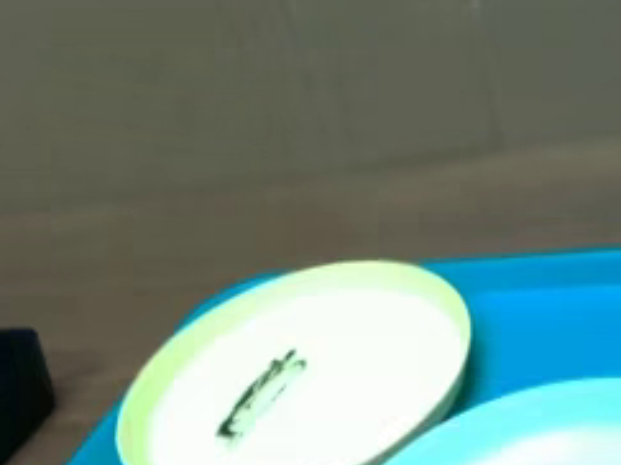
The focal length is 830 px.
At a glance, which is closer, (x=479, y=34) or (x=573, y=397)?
(x=573, y=397)

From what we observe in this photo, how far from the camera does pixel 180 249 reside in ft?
2.167

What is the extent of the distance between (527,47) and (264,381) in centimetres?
30.9

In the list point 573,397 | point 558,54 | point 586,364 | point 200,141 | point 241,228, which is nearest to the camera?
point 573,397

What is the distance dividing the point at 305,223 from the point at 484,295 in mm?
198

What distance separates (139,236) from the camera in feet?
2.328

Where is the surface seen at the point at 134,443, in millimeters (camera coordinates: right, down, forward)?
(-86, 104, 425)

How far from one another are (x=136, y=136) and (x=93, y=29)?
102 millimetres

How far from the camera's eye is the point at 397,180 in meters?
0.644

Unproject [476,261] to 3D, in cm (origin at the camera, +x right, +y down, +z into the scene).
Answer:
(9.5, 1.6, 46.9)

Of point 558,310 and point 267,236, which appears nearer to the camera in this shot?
point 558,310

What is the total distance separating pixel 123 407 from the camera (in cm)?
44.4

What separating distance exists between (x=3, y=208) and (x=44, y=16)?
234 millimetres

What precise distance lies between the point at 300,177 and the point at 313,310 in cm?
24.3

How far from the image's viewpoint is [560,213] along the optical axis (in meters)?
0.519

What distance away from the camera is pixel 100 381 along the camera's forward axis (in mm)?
521

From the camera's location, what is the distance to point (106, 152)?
79.2cm

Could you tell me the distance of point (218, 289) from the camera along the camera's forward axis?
57.8 centimetres

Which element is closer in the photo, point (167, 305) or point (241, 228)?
point (167, 305)

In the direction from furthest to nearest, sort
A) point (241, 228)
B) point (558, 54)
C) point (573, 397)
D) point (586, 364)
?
1. point (241, 228)
2. point (558, 54)
3. point (586, 364)
4. point (573, 397)

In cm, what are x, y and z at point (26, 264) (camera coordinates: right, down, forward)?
(-24.0, 2.6, 73.0)

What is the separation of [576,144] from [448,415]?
0.954ft

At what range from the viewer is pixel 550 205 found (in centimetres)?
53.0
